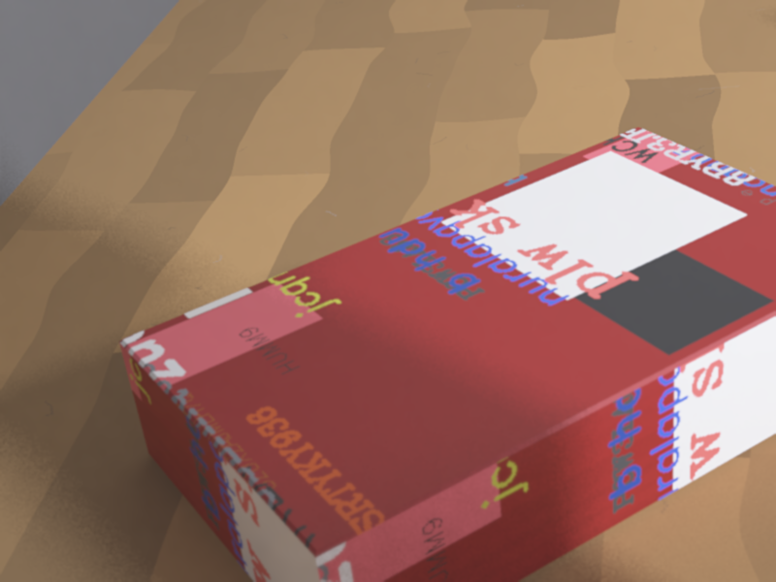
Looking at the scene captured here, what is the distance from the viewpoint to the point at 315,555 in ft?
0.760

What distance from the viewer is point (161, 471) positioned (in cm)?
31.3

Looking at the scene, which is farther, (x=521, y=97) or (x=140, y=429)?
(x=521, y=97)

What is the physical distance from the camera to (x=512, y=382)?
10.58 inches

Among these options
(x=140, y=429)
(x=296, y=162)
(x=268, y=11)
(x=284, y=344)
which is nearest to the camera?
(x=284, y=344)

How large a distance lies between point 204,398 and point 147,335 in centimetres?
3.2

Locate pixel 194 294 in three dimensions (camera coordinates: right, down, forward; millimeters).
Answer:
(-58, 1, 383)

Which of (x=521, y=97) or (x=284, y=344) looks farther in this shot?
(x=521, y=97)

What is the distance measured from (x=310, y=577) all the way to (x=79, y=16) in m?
0.336

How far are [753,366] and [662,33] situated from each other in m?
0.267

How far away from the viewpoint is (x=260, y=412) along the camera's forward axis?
0.884 ft

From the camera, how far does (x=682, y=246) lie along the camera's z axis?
30.8 centimetres

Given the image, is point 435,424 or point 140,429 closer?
point 435,424

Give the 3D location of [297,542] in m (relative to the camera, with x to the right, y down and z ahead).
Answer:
(-0.017, 0.047, 0.238)

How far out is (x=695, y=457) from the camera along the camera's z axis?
0.285 metres

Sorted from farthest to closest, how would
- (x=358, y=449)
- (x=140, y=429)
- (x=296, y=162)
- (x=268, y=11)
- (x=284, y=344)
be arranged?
(x=268, y=11), (x=296, y=162), (x=140, y=429), (x=284, y=344), (x=358, y=449)

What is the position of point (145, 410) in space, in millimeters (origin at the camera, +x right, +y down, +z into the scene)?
(-58, 29, 304)

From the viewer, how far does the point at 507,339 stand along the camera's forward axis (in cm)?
28.3

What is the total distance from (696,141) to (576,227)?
0.131 meters

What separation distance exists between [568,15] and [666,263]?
27.0cm

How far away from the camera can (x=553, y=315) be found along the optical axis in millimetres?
289

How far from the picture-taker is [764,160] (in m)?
0.416

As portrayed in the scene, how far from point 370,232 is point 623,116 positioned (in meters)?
0.113
